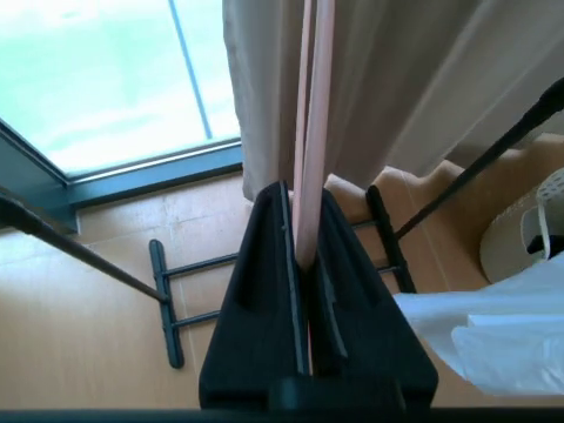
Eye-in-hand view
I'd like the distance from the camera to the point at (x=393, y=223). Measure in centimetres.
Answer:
129.9 cm.
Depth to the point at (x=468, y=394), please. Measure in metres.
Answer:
1.136 m.
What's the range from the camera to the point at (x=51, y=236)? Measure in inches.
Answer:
20.2 in.
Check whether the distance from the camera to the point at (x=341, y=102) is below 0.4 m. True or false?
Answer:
False.
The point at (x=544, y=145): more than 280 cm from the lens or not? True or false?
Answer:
False.
